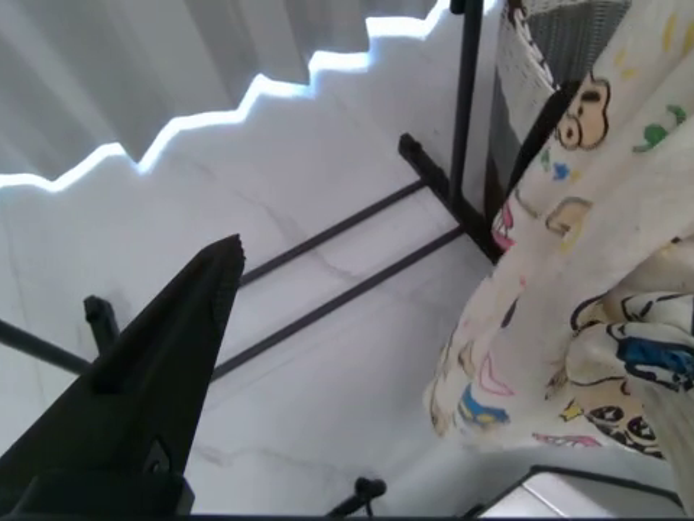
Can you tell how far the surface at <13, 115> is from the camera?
roughly 94.6 cm
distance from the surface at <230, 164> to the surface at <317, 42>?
roughly 37.1 cm
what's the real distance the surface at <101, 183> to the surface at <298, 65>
roughly 51.5 cm
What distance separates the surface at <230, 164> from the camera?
roughly 107.6 cm
